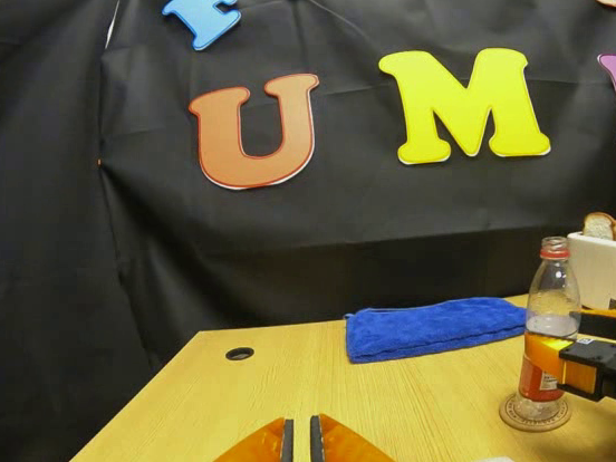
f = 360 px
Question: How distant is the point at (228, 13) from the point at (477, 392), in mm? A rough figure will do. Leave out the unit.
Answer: 1070

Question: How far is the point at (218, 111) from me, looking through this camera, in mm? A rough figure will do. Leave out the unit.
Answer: 761

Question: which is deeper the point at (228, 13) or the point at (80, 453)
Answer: point at (228, 13)

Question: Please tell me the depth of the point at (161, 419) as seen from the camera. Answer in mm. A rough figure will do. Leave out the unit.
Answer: 372

